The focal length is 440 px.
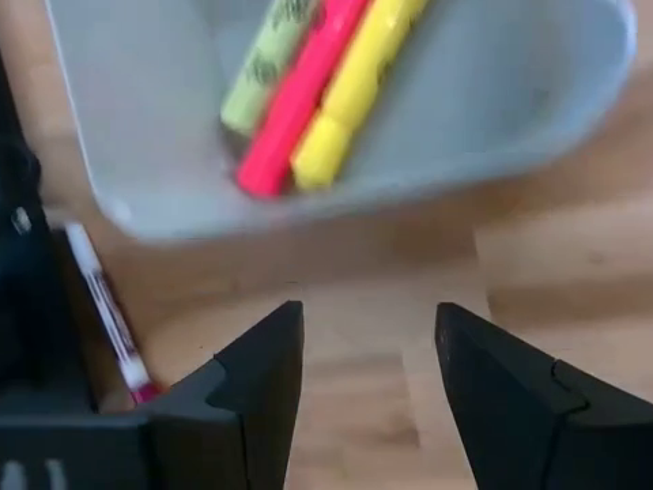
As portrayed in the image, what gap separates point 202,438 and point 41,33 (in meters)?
0.265

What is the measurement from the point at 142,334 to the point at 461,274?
165 mm

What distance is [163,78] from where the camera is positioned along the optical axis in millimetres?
162

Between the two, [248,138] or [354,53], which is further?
[248,138]

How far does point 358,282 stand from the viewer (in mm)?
189

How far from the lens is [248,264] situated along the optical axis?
0.676 feet

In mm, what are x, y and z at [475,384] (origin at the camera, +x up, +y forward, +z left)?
(-26, 82, -28)

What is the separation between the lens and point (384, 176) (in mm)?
179

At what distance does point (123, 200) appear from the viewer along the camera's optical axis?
138 mm

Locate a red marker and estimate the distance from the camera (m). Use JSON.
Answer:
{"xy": [105, 312], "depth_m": 0.232}

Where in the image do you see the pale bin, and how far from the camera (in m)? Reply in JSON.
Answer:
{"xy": [353, 165], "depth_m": 0.183}

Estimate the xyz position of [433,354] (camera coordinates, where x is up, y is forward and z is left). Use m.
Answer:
(-0.046, 0.183, -0.045)

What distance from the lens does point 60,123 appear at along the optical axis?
0.234 meters

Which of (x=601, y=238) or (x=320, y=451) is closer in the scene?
(x=601, y=238)

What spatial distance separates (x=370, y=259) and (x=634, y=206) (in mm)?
98

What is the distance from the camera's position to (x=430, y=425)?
187mm

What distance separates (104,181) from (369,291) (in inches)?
4.27

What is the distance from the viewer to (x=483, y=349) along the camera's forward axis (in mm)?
79
